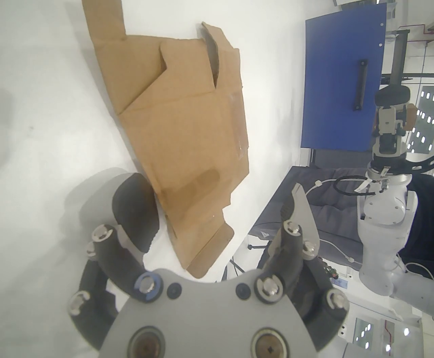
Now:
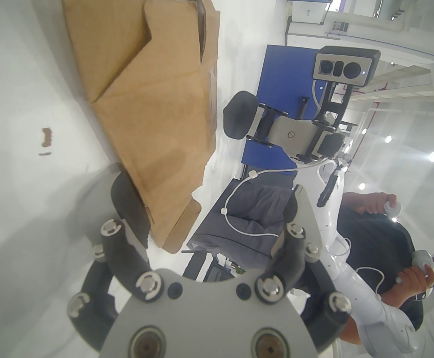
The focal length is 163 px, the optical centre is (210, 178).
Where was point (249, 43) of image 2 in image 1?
[283, 31]
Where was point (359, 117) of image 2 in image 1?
out of view
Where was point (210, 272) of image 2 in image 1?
hidden
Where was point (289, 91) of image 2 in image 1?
[343, 59]
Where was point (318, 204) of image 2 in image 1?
[392, 175]
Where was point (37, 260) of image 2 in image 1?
[160, 216]
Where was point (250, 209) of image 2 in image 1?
[321, 196]
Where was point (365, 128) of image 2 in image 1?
out of view
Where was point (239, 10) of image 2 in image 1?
[265, 9]
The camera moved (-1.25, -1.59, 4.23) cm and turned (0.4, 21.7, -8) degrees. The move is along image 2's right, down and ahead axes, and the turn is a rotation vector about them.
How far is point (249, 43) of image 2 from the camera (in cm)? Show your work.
In image 1: (283, 31)
Lens distortion: too large to triangulate
Depth by eye ≈ 28.2 cm
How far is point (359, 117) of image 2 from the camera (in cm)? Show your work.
In image 1: out of view, so can't triangulate
Depth by eye ≈ 549.2 cm
